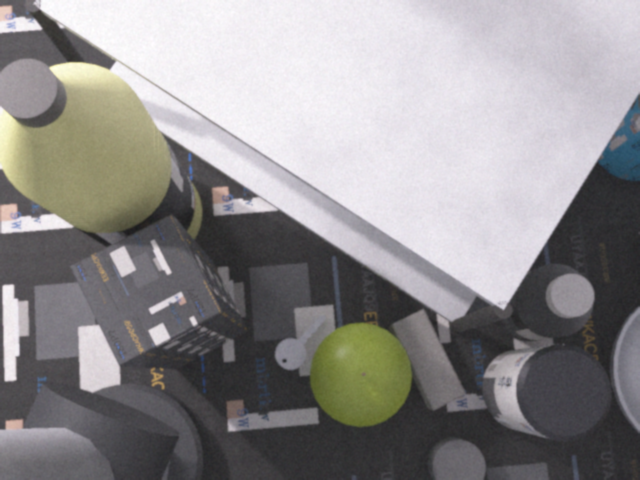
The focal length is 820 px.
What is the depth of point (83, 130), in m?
0.43
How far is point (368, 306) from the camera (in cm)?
69.2
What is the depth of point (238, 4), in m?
0.55
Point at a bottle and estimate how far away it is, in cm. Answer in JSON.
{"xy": [549, 304], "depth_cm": 57.8}
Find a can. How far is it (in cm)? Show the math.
Location: (548, 391)
Opposite edges: (546, 346), (546, 437)
Apparent span = 437 − 346 = 91 px
Actual span ≈ 6.2 cm
Distance = focal length × actual span / apparent span = 820 × 6.2 / 91 = 55.9 cm
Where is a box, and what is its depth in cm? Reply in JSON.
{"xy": [158, 298], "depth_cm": 48.5}
